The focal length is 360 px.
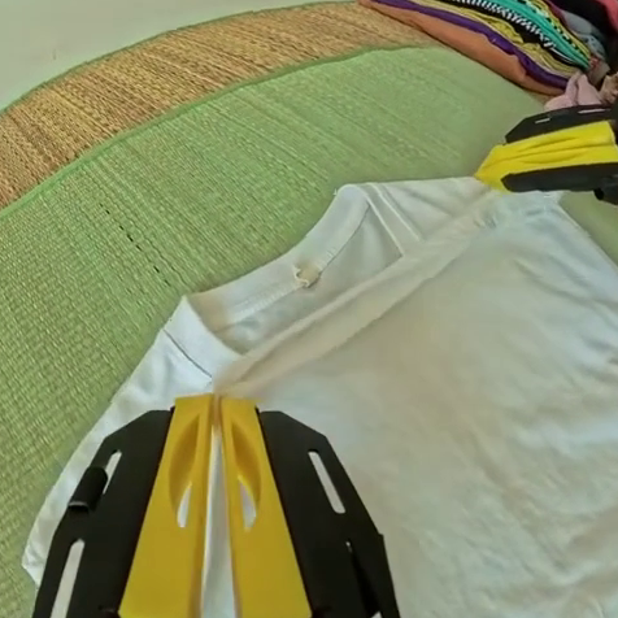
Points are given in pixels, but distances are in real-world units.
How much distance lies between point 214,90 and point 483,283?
39.2 centimetres

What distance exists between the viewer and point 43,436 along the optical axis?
0.646ft

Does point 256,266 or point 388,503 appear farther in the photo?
point 256,266

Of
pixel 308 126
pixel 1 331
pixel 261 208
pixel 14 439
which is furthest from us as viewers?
pixel 308 126

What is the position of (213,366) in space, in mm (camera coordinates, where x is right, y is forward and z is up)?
(-63, 234, -37)

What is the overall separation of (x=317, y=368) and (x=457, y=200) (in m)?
0.25

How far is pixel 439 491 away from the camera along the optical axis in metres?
0.22

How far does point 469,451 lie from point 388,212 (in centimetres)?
21.5

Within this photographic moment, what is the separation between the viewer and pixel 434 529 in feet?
0.69

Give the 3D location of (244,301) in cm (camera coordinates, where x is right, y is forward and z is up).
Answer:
(-4.6, 26.8, 0.6)

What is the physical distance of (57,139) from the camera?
375 mm

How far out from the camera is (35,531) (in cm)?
15.8

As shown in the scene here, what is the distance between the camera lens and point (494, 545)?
8.18 inches

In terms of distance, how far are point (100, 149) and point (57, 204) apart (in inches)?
3.47

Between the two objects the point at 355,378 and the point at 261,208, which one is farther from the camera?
the point at 261,208

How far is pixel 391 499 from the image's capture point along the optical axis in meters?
0.22

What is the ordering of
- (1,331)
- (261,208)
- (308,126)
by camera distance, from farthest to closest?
(308,126), (261,208), (1,331)

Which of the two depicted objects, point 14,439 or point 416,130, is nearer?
point 14,439

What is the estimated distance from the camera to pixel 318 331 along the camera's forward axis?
267 millimetres

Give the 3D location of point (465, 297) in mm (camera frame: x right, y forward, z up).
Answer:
(134, 309, 15)

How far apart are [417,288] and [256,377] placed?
0.508ft

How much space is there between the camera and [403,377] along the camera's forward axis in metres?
0.26

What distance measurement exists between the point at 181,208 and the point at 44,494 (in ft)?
0.86
